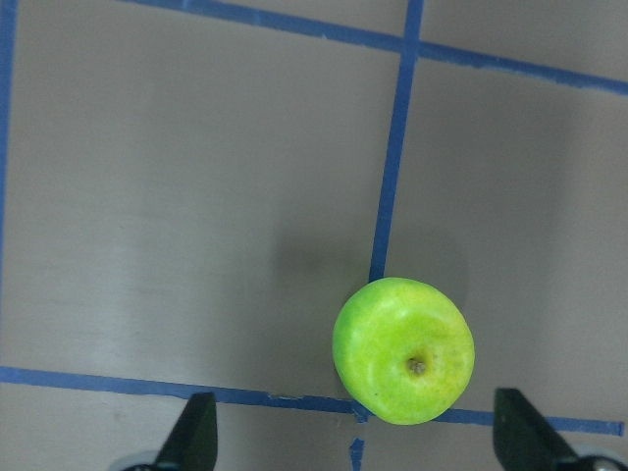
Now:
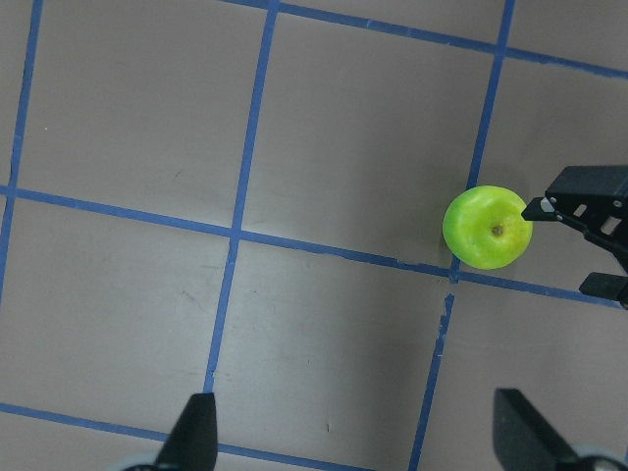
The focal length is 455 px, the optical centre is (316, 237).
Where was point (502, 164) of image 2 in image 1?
[426, 230]
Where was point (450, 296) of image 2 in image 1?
[358, 443]
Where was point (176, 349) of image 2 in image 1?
out of view
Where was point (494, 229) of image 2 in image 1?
[410, 363]
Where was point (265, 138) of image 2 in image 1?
[24, 212]
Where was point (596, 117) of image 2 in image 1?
[564, 148]
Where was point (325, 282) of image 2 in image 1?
[152, 440]
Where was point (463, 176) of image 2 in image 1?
[364, 255]
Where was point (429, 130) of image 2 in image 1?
[304, 182]
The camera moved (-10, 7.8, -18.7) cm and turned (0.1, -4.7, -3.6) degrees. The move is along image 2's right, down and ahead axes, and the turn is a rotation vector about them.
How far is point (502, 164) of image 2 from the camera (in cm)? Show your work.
Match in image 1: (426, 230)
Lens distortion: small
Corrected for the turn = (426, 230) rotated by (-0.1, 4.7, 3.6) degrees = (467, 239)
Shift in y = 239 - 164 = 75 px
Pixels from centre = 239 - 237 = 2 px
Depth = (focal length * move down - pixels from centre * move ahead) / shift = (455 * 7.8 - 2 * (-18.7)) / 75 = (3549 - (-37.4)) / 75 = 3586.4 / 75 = 47.8 cm
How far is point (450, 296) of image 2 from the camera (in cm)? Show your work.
Match in image 1: (358, 443)
Lens distortion: small
Corrected for the turn = (358, 443) rotated by (-0.1, 4.7, 3.6) degrees = (383, 449)
Shift in y = 449 - 296 = 153 px
Pixels from centre = 449 - 237 = 212 px
Depth = (focal length * move down - pixels from centre * move ahead) / shift = (455 * 7.8 - 212 * (-18.7)) / 153 = (3549 - (-3964.4)) / 153 = 7513.4 / 153 = 49.1 cm
